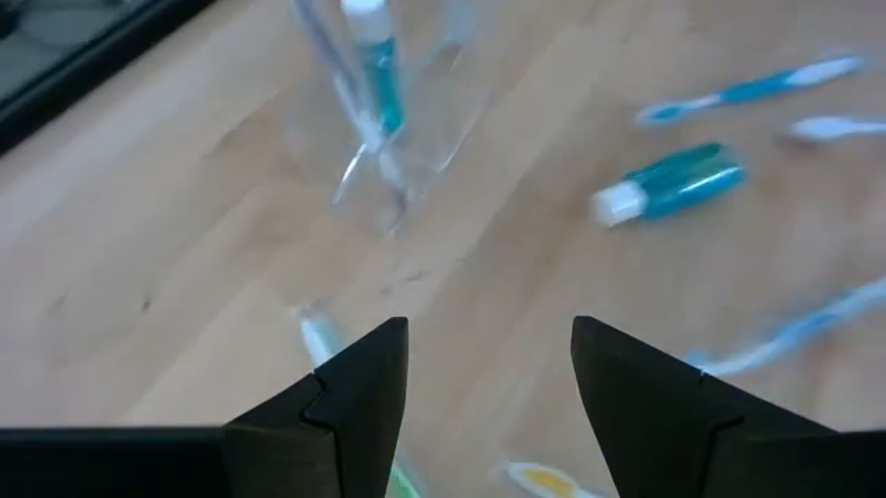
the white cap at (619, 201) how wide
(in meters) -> The width of the white cap at (619, 201) is 0.029m.
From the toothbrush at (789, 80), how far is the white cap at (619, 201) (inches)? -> The direct distance between the toothbrush at (789, 80) and the white cap at (619, 201) works out to 7.0in.
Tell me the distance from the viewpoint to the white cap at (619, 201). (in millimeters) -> The range from the camera to the white cap at (619, 201) is 258mm.
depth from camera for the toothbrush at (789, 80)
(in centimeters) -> The toothbrush at (789, 80) has a depth from the camera of 31.4cm.
